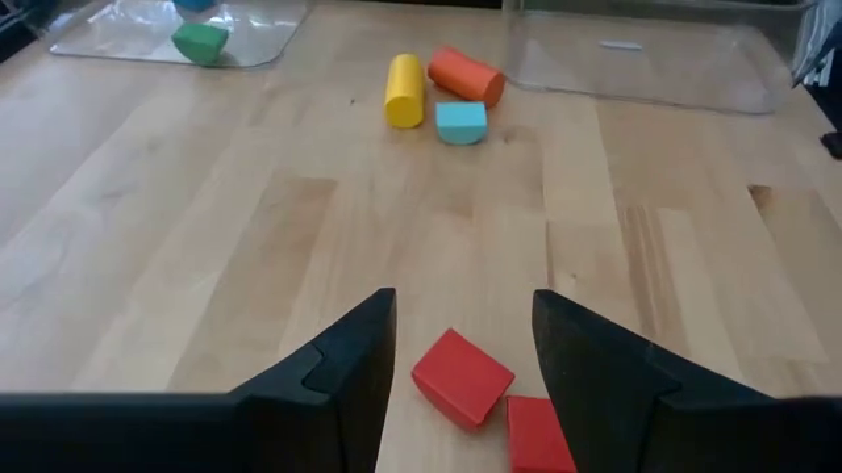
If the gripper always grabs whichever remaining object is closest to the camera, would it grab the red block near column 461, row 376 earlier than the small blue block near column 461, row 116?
Yes

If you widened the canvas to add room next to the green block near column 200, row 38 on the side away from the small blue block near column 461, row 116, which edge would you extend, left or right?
Left

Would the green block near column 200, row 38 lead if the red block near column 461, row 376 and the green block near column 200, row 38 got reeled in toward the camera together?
No

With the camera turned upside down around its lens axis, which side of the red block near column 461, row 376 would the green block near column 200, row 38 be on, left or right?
Right

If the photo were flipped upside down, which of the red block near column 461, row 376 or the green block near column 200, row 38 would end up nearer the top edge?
The red block

